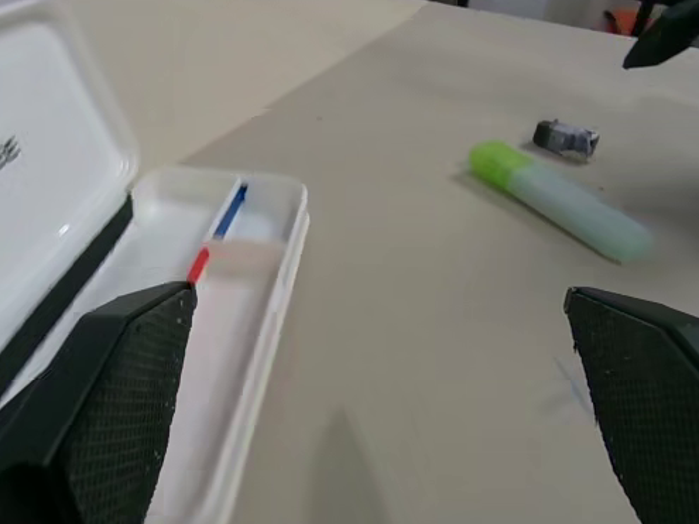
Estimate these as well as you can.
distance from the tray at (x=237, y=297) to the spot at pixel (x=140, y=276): 0.045 m
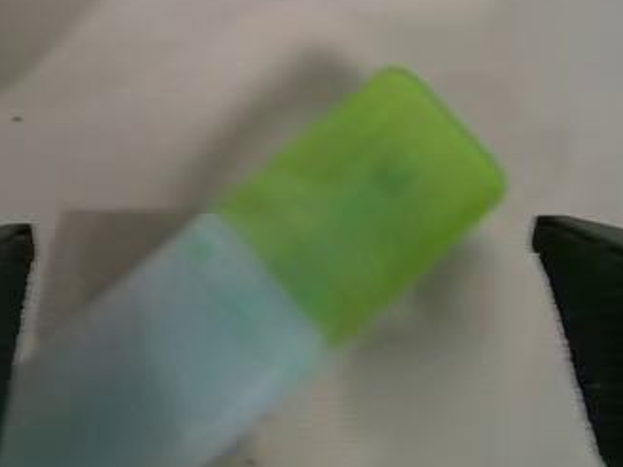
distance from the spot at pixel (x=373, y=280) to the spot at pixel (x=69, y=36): 0.061 m
